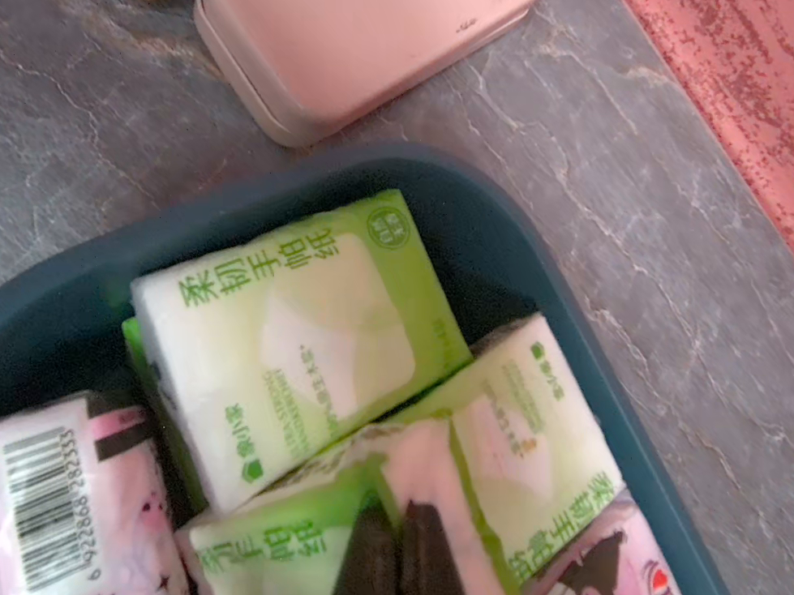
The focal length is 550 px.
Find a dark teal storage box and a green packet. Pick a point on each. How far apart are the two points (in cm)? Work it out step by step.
Dark teal storage box: pixel (33, 346), depth ≈ 11.5 cm
Green packet: pixel (298, 329), depth ≈ 13.1 cm
Difference across the image ≈ 5.3 cm
Depth difference = 13.1 - 11.5 = 1.6 cm
Total distance = √(difference across the image² + depth difference²) = √(5.3² + 1.6²) = 5.5 cm
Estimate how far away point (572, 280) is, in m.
0.257
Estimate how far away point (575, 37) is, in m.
0.314
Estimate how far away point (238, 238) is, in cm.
13.8
